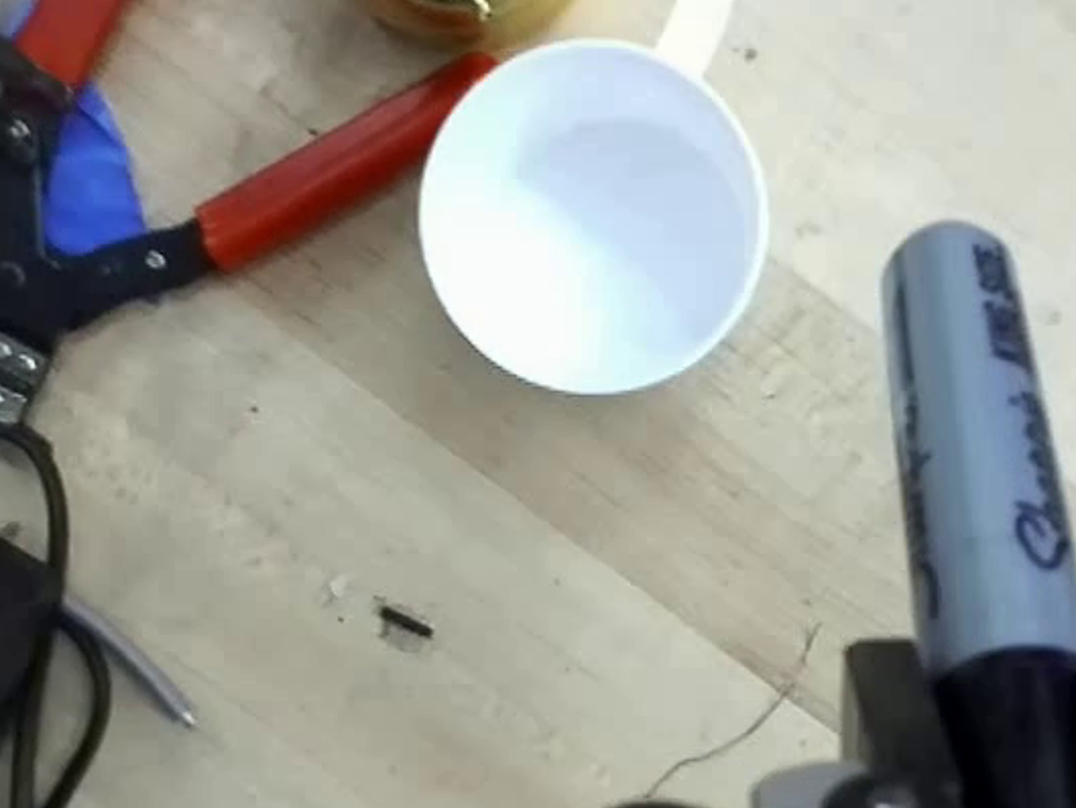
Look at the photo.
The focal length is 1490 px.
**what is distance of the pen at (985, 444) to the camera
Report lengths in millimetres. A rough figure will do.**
184 mm

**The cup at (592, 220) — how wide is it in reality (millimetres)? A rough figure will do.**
73 mm

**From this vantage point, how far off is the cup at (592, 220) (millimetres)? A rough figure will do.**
325 mm

